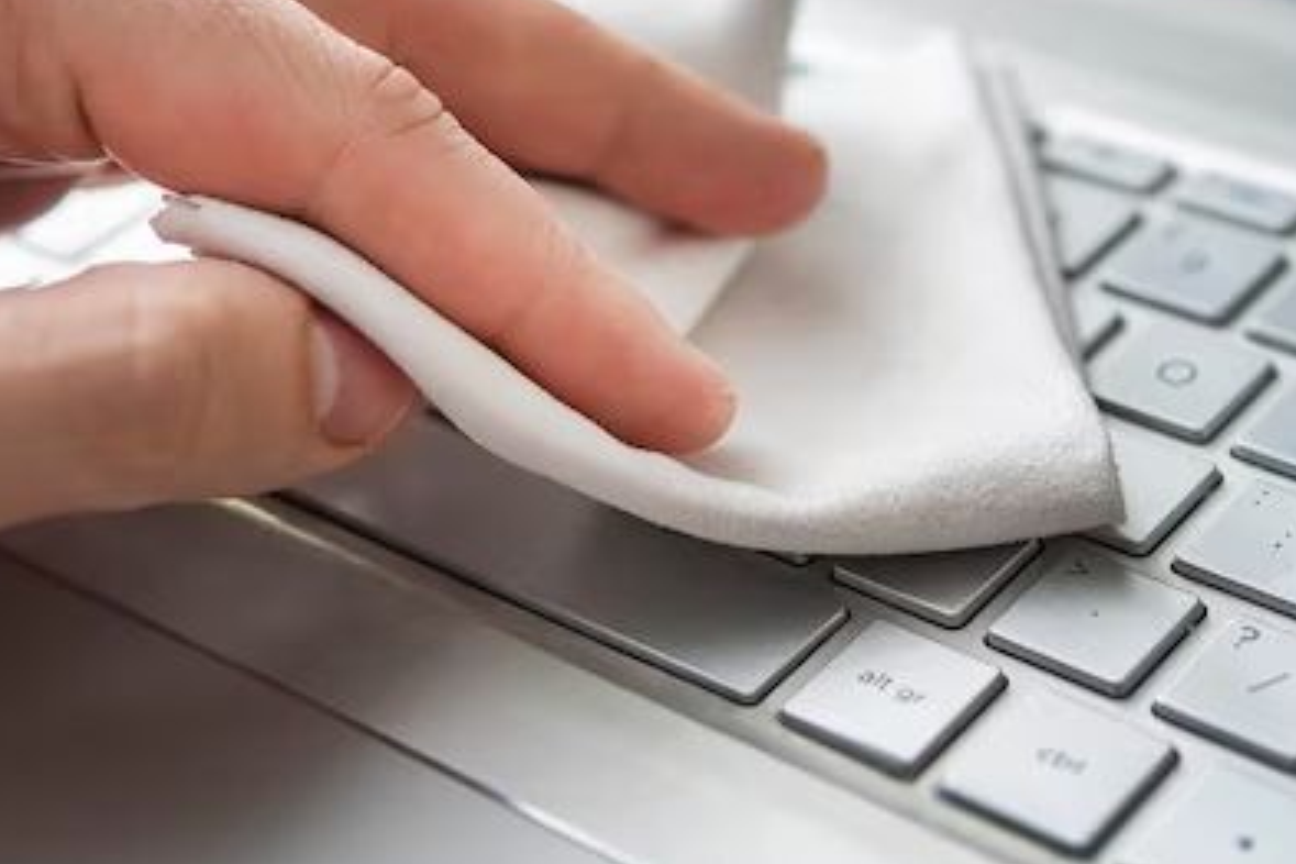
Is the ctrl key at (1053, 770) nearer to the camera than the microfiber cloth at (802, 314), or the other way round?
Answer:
the ctrl key
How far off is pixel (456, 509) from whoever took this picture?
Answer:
I'd estimate 12.9 in.
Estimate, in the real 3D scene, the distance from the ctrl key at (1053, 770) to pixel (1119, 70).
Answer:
Approximately 5.0 in.
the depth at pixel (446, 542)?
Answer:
The depth is 12.8 in.
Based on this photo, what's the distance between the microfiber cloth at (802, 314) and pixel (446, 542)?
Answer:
Close to 1.7 in.
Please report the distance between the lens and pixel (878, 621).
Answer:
Roughly 12.3 in from the viewpoint.
